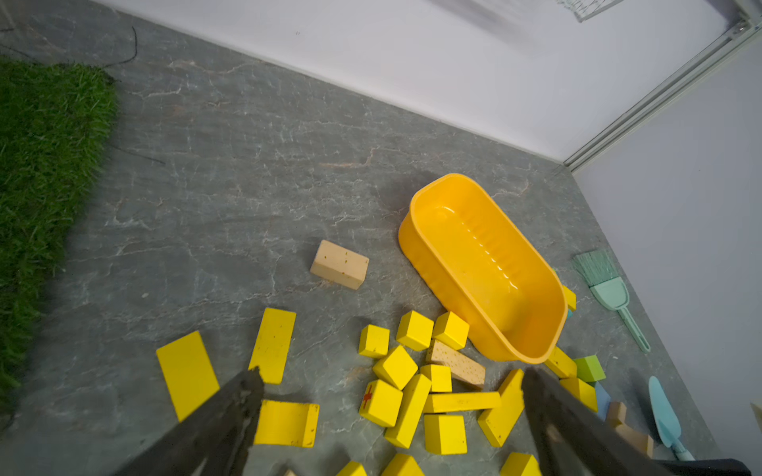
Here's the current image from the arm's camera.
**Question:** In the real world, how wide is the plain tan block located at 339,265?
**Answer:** 1.5 in

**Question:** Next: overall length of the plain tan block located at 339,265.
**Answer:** 2.3 in

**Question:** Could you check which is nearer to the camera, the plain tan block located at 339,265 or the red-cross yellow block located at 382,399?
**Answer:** the red-cross yellow block

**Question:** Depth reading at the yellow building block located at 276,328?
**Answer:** 10.2 in

